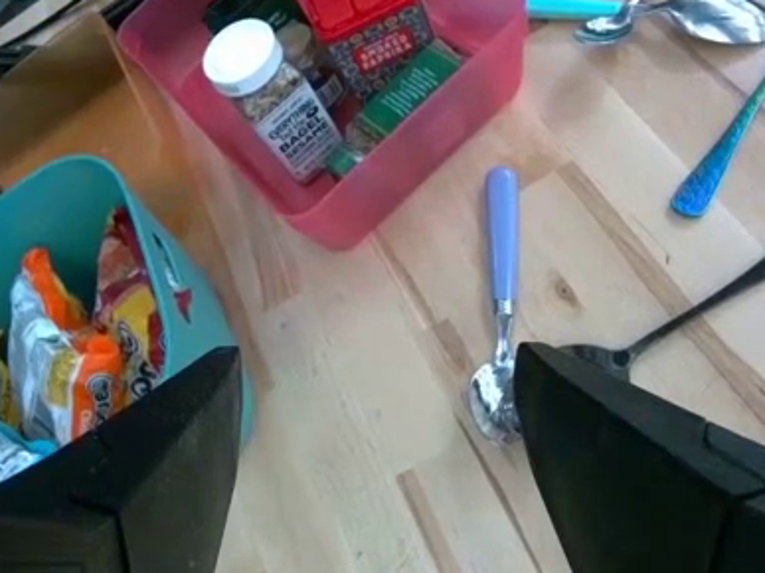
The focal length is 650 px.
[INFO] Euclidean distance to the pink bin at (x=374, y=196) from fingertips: 27.5 centimetres
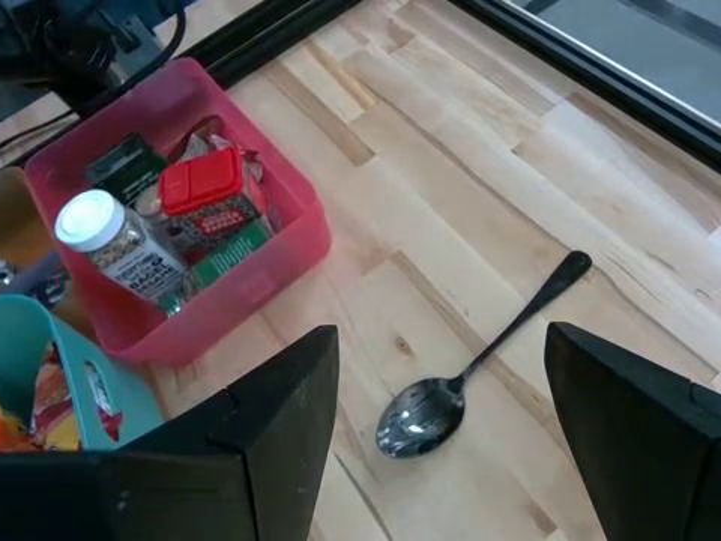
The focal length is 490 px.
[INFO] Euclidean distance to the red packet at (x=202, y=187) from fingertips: 31.7 centimetres
